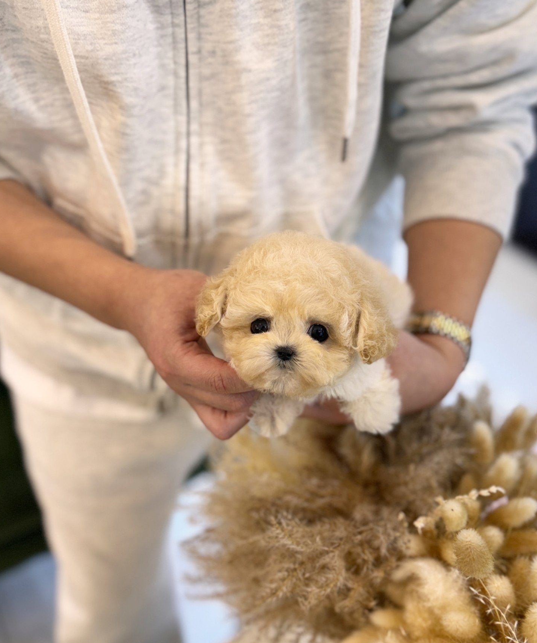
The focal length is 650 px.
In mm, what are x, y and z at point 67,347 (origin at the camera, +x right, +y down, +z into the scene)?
(-244, 32, 792)

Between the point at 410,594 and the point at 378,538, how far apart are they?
0.17 feet

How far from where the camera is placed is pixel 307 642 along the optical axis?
2.06ft

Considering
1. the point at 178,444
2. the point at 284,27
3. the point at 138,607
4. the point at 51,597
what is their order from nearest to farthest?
the point at 284,27
the point at 178,444
the point at 138,607
the point at 51,597

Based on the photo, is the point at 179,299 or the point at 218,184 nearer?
the point at 179,299

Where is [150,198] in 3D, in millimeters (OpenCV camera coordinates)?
(-126, -132, 700)

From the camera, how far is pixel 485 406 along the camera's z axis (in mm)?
691

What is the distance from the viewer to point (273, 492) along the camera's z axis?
649 millimetres

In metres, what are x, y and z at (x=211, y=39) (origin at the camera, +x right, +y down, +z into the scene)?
(-0.05, -0.27, 0.62)

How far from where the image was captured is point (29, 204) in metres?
0.68

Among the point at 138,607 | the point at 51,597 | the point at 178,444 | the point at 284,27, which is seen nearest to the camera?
the point at 284,27

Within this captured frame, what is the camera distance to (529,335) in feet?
6.87

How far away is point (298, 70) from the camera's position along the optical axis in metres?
0.65

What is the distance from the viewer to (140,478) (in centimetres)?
92

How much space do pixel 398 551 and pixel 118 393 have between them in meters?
0.42

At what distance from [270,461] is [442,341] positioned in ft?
0.72

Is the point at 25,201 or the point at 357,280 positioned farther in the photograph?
the point at 25,201

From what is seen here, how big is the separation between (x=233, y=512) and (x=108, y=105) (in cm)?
42

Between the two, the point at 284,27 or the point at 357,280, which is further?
the point at 284,27

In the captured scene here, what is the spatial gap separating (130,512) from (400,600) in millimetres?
494

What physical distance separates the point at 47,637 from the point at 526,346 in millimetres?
1568

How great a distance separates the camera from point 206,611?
1.45m

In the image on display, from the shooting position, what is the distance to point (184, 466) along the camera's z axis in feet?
3.19
